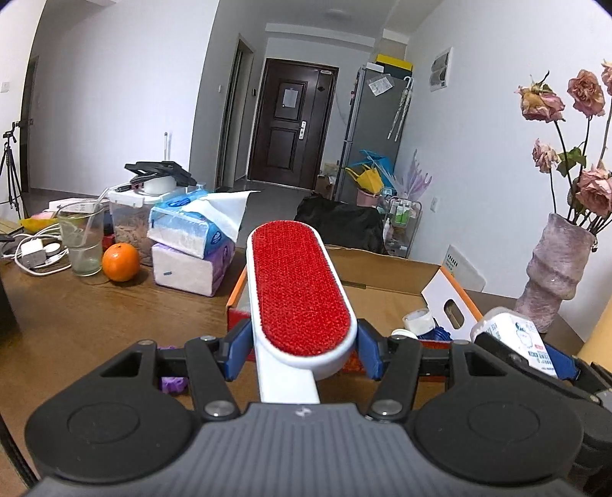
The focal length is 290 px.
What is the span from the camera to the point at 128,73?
6.692 feet

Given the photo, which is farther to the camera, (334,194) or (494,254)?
(334,194)

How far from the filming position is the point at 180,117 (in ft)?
7.425

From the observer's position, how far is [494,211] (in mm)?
1067

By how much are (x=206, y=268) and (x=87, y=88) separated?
338.8 centimetres

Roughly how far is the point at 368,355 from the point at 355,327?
19mm

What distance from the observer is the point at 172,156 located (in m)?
2.415

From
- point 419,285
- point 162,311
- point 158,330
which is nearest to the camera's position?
point 158,330

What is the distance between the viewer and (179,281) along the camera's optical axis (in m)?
0.394

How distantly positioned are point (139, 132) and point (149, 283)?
8.754 ft

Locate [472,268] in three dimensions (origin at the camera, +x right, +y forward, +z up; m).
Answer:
(0.782, 1.174, -0.063)

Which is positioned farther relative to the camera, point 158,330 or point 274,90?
point 274,90

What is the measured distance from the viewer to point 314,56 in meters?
3.746

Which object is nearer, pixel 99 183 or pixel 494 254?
pixel 494 254

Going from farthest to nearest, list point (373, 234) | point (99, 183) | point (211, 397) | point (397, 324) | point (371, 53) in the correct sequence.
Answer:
1. point (371, 53)
2. point (99, 183)
3. point (373, 234)
4. point (397, 324)
5. point (211, 397)

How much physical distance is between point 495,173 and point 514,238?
0.360 meters

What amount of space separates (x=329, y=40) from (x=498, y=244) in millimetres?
4210

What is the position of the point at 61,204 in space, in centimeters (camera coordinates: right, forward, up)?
(-50.1, 42.2, 10.4)

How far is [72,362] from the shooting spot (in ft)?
0.745

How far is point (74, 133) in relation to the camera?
7.440 feet

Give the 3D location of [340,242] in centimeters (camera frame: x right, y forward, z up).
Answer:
(19.0, 152.5, 6.5)

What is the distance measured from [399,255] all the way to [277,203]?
2005 mm

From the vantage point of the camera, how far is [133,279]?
1.306ft
